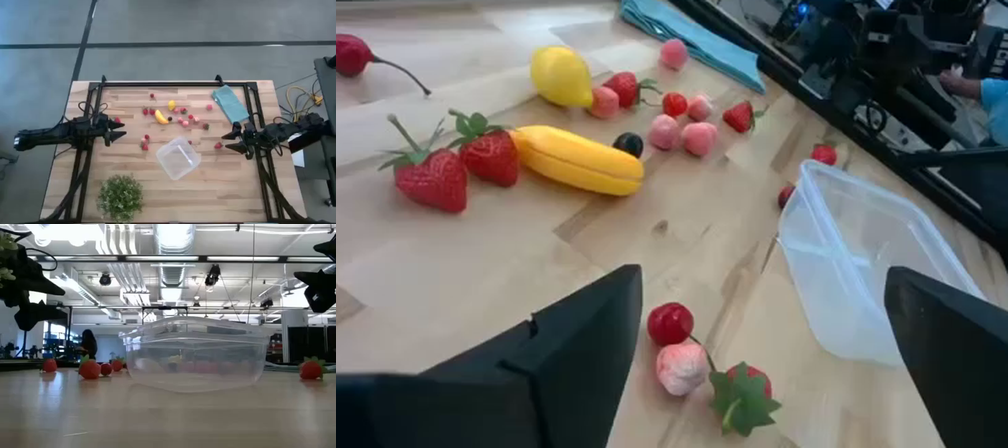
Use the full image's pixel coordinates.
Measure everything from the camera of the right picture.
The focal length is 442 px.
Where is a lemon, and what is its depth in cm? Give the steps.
Pixel: (561, 73)
Edge pixels: (531, 77), (591, 77)
Size in the image = 591 - 531 = 60 px
Actual size: about 5.4 cm
Distance = focal length * actual size / size in the image = 442 * 5.4 / 60 = 39.8 cm
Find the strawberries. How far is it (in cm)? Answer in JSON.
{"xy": [456, 166], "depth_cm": 27.6}
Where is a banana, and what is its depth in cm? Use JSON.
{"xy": [577, 160], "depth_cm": 33.5}
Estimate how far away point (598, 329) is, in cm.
7.7
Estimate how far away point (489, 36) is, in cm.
45.8
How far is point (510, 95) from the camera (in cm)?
41.0
